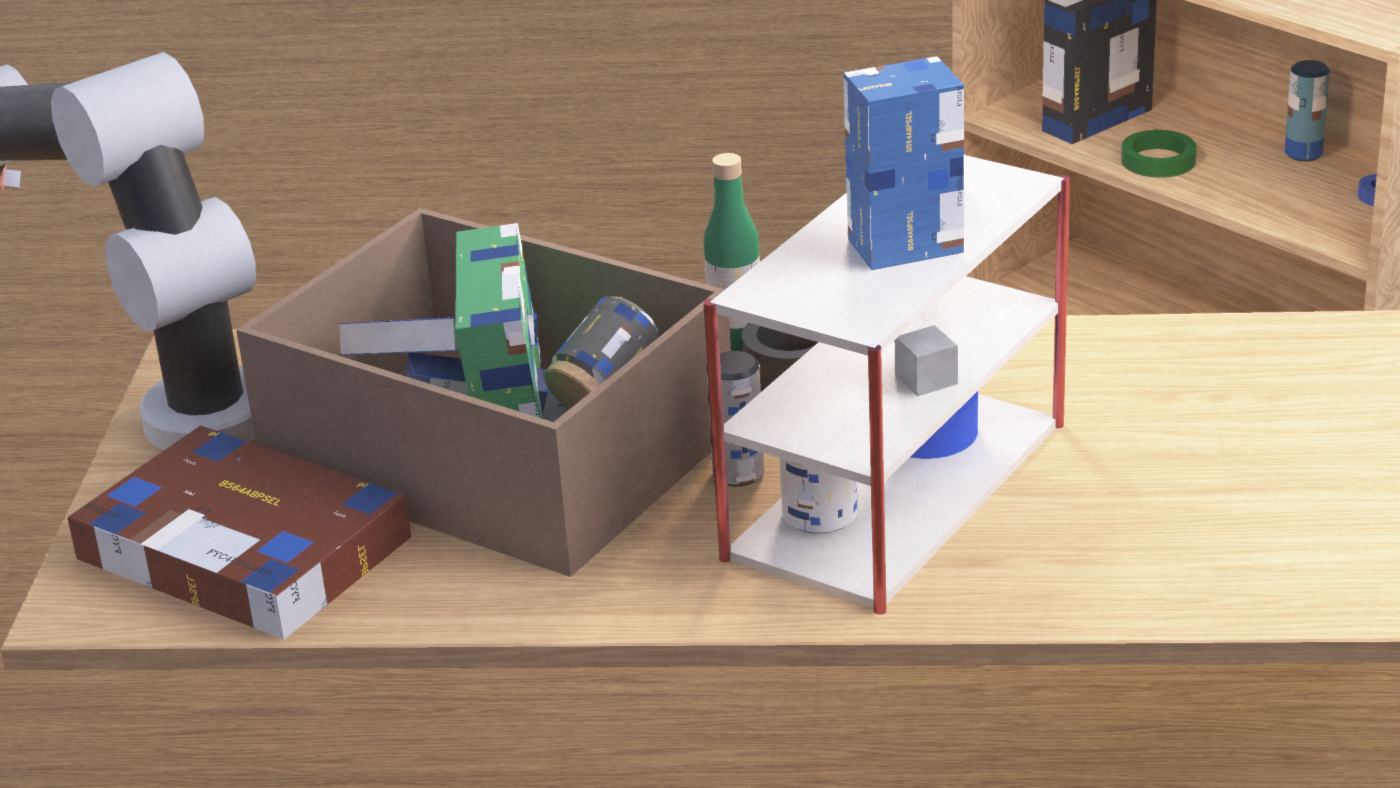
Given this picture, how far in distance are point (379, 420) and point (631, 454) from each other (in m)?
0.25

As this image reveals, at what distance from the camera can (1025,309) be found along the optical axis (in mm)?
2545

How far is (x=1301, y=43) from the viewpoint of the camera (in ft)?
11.62

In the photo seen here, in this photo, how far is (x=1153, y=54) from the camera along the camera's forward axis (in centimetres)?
363.9

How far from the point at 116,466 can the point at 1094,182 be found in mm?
1827

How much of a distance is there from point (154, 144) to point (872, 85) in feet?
2.52

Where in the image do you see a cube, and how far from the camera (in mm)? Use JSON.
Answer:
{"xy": [926, 360], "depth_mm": 2397}

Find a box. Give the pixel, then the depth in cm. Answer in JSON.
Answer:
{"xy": [904, 162], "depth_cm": 229.6}

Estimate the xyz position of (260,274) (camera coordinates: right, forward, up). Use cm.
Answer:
(-82.6, 473.6, 22.4)

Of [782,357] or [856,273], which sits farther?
[782,357]

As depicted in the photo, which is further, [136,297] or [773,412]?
[136,297]

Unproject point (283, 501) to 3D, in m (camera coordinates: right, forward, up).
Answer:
(-0.412, 2.496, -0.106)

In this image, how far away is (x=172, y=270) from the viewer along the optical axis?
2.57 m

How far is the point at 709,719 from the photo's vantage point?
3.54 m

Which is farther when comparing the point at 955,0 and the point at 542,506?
the point at 955,0

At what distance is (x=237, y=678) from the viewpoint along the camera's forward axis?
144.79 inches

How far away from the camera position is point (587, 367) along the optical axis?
2517 millimetres

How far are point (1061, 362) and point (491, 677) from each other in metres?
1.33

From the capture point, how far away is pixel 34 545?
400.2 cm
